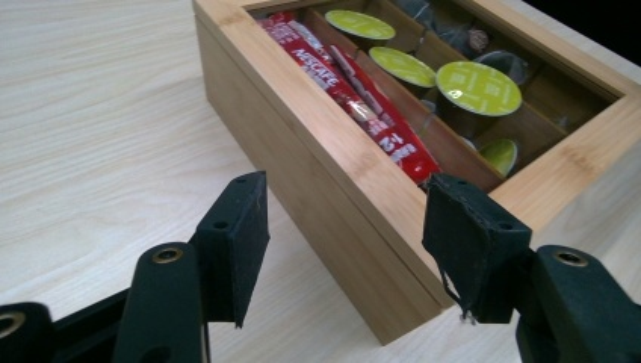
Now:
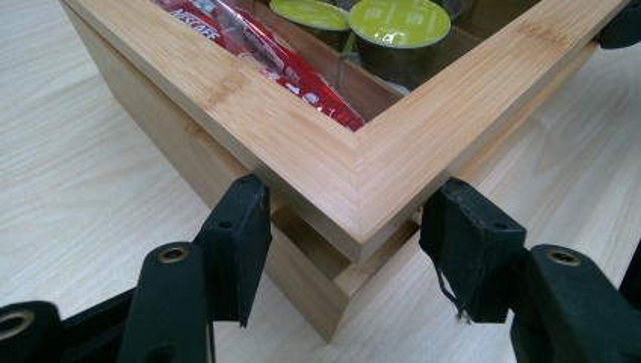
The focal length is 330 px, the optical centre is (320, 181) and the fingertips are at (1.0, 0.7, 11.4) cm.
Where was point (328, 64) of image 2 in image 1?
[416, 114]
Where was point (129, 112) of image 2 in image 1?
[221, 117]
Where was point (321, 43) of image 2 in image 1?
[411, 94]
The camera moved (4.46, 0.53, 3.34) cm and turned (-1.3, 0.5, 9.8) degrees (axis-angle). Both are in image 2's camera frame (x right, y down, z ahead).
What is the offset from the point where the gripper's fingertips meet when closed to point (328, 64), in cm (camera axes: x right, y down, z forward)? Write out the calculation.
In image 1: (416, 114)
Lens distortion: small
With the camera's turn undone = (416, 114) rotated by (1.3, -0.5, -9.8) degrees = (400, 91)
Parallax in x = 400 - 328 = 72 px
Pixels from centre = 400 - 320 = 80 px
Depth = (focal length × move right - pixels from centre × move ahead) / parallax = (330 × 4.46 - 80 × 3.34) / 72 = (1471.8 - 267.2) / 72 = 1204.6 / 72 = 16.7 cm
Right of the camera = (x - centre x) × depth / focal length = (328 - 320) × 16.7 / 330 = 0.4 cm
Down from the camera = (y - centre y) × depth / focal length = (64 - 181) × 16.7 / 330 = -5.9 cm
From the fingertips = (right, down, depth) - fingertips = (0.4, -5.9, 16.7) - (1.0, 0.7, 11.4) = (-0.6, -6.6, 5.3) cm
Would closing now pinch that exact spot? no
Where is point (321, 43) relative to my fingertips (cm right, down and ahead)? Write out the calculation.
In image 1: (411, 94)
Lens distortion: small
With the camera's turn undone = (411, 94) rotated by (1.3, -0.5, -9.8) degrees = (392, 72)
Parallax in x = 392 - 321 = 71 px
Pixels from centre = 392 - 320 = 72 px
Depth = (focal length × move right - pixels from centre × move ahead) / parallax = (330 × 4.46 - 72 × 3.34) / 71 = (1471.8 - 240.48) / 71 = 1231.32 / 71 = 17.3 cm
Right of the camera = (x - centre x) × depth / focal length = (321 - 320) × 17.3 / 330 = 0.1 cm
Down from the camera = (y - centre y) × depth / focal length = (43 - 181) × 17.3 / 330 = -7.2 cm
From the fingertips = (right, down, depth) - fingertips = (0.1, -7.2, 17.3) - (1.0, 0.7, 11.4) = (-0.9, -7.9, 5.9) cm
Would closing now pinch that exact spot? no
